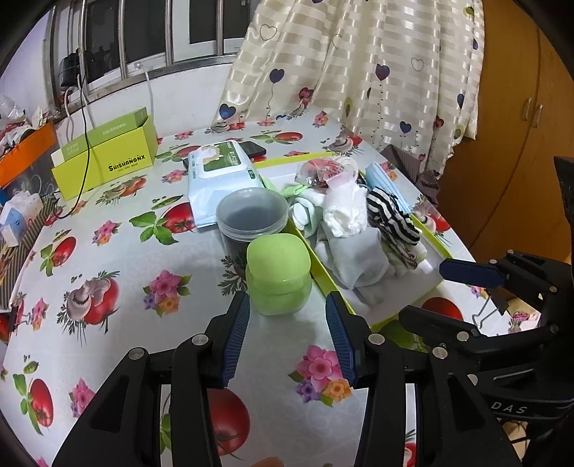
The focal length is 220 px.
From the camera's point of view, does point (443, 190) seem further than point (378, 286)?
Yes

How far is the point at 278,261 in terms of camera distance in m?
0.163

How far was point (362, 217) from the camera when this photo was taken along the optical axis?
0.634 feet

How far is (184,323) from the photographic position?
18.2 centimetres

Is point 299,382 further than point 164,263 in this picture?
No

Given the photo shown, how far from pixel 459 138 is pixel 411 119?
25.3cm

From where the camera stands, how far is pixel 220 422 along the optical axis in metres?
0.123

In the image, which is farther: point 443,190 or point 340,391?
point 443,190

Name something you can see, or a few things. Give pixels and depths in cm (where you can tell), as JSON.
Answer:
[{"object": "yellow-green box", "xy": [108, 158], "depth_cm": 33.8}, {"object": "clear lidded tub", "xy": [251, 212]}, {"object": "green jar", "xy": [278, 273], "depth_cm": 15.6}]

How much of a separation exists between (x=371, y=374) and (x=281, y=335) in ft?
0.421

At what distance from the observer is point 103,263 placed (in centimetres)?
22.1

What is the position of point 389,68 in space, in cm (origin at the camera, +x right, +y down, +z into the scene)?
(35.7, -59.3, 52.3)

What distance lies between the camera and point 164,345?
16.4 centimetres

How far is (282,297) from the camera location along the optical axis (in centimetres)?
16.5

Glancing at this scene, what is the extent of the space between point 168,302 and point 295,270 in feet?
0.449

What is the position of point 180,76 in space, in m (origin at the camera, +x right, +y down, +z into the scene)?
(-0.280, -0.441, 0.419)

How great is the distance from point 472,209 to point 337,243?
93.2 cm

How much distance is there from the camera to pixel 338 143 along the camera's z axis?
0.451 metres
